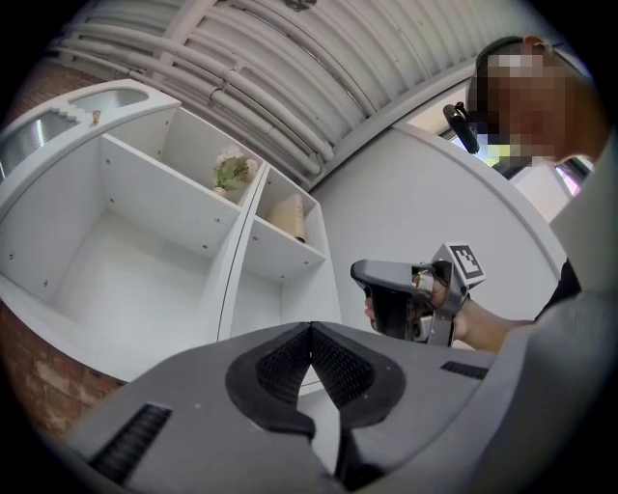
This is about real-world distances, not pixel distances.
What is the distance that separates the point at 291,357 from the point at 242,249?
221 mm

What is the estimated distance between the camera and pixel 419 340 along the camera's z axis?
0.137m

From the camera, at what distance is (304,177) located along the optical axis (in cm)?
120.7

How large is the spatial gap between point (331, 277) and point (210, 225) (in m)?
0.370

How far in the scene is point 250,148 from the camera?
1001mm

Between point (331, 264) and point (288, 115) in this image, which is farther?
point (288, 115)

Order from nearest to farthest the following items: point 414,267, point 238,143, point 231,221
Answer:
point 414,267, point 231,221, point 238,143

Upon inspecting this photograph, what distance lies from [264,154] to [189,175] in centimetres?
76.4

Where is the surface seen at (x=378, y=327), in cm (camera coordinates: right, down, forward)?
(9.4, 11.2, 17.5)

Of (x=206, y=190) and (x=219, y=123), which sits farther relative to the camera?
(x=219, y=123)

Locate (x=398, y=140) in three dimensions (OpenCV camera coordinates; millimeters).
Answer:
(720, -865, 921)

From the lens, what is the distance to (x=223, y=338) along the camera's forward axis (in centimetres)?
15.8

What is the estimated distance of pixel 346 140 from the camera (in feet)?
3.998

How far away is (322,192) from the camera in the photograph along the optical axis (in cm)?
138.7

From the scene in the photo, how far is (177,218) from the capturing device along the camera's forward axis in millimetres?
280

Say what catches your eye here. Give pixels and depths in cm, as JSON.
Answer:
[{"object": "potted plant", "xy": [233, 172], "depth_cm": 39.2}]

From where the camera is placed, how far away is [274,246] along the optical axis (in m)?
0.398

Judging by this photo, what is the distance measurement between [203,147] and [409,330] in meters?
0.758
